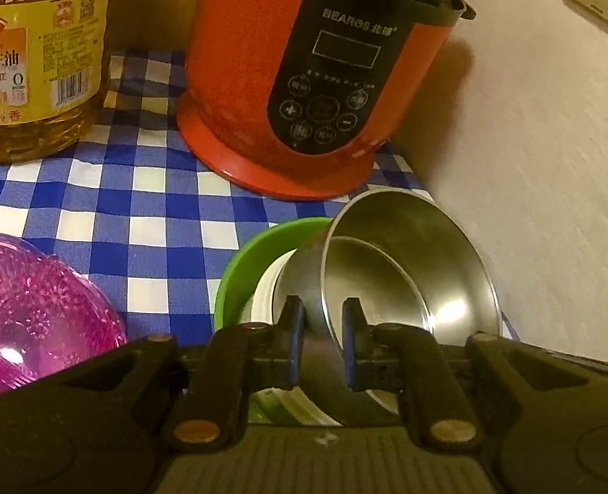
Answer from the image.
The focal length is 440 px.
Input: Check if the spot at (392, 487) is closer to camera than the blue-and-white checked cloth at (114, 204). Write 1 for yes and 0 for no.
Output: 1
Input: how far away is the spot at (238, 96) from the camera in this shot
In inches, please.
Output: around 12.0 inches
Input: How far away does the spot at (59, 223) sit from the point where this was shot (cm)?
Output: around 28.3 centimetres
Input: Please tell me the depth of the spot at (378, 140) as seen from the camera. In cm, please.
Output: around 36.0 centimetres
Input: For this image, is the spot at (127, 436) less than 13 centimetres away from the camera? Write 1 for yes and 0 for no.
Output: 1
